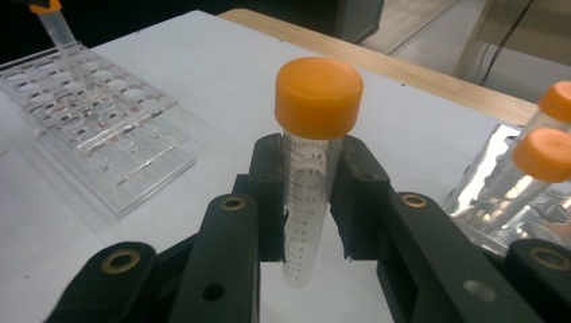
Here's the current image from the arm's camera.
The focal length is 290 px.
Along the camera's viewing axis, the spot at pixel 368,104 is 34.3 centimetres out.
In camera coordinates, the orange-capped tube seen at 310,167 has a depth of 7.3 centimetres.
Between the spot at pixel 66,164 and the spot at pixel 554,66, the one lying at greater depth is the spot at pixel 554,66.
